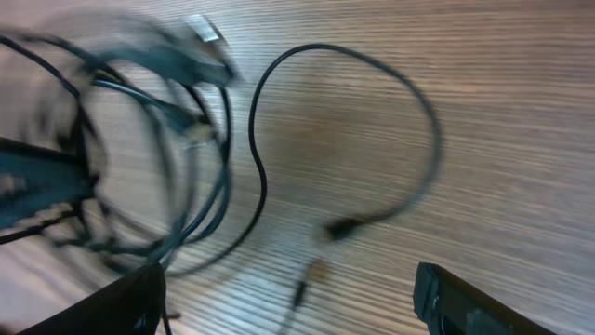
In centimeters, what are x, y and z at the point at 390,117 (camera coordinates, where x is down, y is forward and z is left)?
(-3.2, 19.6, -6.3)

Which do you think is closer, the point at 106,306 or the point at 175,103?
the point at 106,306

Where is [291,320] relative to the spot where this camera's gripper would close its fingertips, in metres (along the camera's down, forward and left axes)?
(0.087, 0.143, 0.002)

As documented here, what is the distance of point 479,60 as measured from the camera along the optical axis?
17.4cm

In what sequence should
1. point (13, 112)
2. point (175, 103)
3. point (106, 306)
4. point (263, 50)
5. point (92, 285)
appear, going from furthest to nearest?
point (13, 112), point (92, 285), point (175, 103), point (263, 50), point (106, 306)

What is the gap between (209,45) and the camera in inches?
9.83

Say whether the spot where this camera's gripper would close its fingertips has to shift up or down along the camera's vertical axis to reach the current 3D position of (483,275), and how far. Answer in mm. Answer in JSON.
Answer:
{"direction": "down", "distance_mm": 31}

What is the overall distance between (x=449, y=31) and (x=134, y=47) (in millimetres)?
269

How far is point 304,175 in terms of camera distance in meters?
0.224

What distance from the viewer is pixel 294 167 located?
0.227m

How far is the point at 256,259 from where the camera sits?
0.810 ft

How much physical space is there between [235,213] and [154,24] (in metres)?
0.187

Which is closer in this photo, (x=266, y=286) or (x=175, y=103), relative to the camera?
(x=266, y=286)

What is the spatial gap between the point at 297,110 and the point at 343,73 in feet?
0.137

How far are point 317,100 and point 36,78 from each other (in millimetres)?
354

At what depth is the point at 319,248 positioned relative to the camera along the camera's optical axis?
0.224 meters

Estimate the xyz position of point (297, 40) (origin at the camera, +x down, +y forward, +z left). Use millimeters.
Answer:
(-91, 218, -2)

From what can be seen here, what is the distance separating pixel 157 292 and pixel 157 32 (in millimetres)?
256

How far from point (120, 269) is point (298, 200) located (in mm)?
225

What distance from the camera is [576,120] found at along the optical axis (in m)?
0.158

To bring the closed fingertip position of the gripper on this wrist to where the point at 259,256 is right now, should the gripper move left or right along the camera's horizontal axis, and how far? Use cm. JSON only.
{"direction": "left", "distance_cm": 2.8}

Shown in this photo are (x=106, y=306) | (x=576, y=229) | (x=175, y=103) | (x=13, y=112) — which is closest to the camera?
(x=106, y=306)

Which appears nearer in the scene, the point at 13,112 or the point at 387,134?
the point at 387,134

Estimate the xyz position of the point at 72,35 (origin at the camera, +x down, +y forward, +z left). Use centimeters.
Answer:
(-14.1, 32.1, 23.9)

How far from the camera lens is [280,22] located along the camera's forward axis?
0.223 metres

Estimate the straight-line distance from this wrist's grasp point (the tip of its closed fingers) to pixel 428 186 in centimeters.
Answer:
13.0

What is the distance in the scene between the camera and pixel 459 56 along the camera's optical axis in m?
0.178
